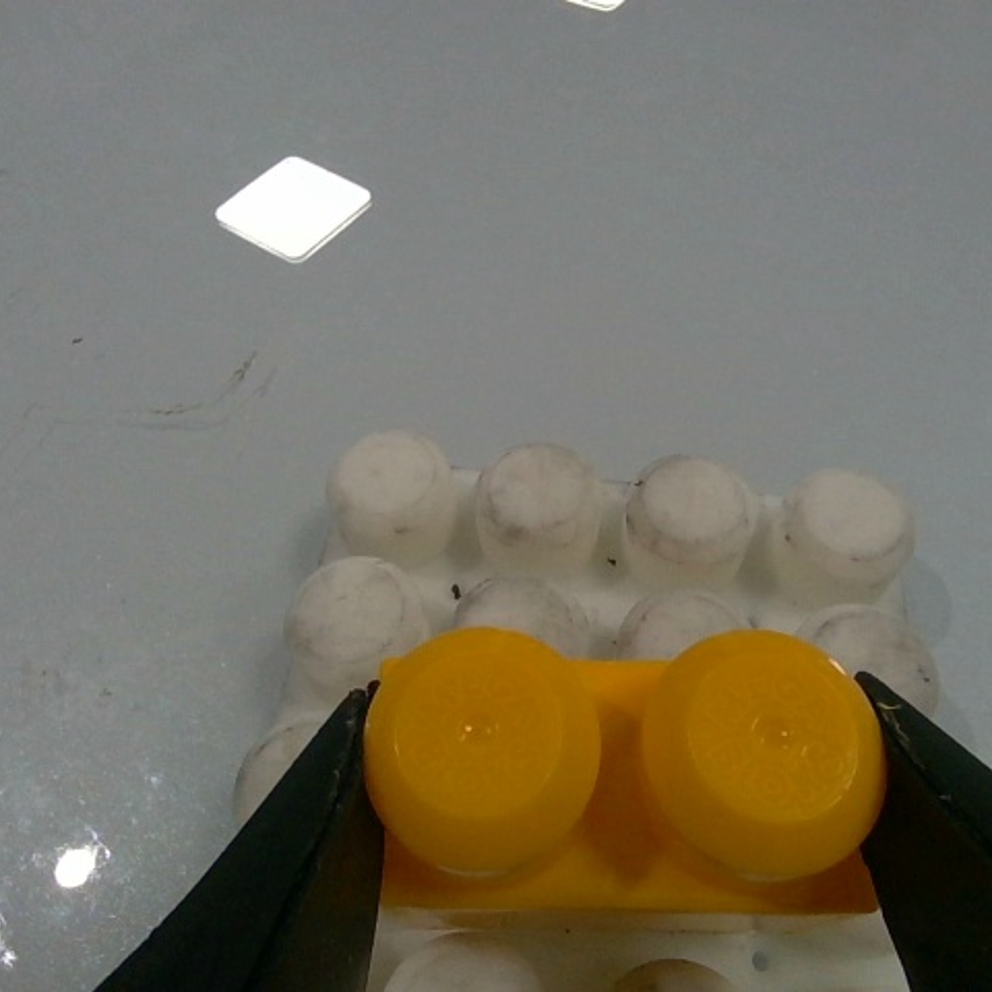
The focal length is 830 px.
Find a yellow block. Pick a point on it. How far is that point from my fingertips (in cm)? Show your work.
Where the fingertips would meet: pixel (590, 681), depth ≈ 10.2 cm
Yellow block: pixel (707, 784), depth ≈ 8.4 cm
Ahead = object depth - fingertip depth = 8.4 - 10.2 = -1.8 cm
Right of the fingertips ≈ 1.0 cm
Down from the fingertips ≈ 0.7 cm
Distance = sqrt(ahead^2 + right^2 + down^2) = sqrt((-1.8)^2 + 1.0^2 + 0.7^2) = 2.2 cm
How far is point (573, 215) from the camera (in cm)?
26.6
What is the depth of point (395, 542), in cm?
17.6
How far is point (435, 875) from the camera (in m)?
0.091
